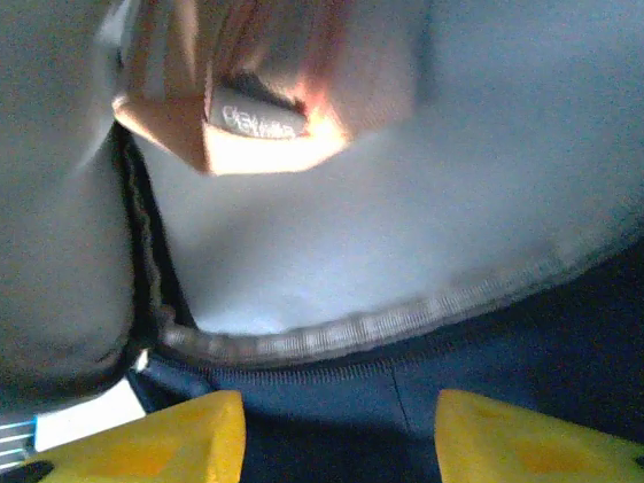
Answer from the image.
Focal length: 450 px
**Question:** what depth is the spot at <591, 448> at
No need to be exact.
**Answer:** 64mm

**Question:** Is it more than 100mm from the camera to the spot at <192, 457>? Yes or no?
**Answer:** no

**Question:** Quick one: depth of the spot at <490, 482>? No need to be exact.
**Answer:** 62mm

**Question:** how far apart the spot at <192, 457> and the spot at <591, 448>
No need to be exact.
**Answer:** 59mm

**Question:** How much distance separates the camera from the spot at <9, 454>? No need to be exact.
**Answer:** 623mm

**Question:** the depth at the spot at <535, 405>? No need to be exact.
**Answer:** 99mm

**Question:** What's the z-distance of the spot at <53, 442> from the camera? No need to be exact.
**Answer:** 538mm

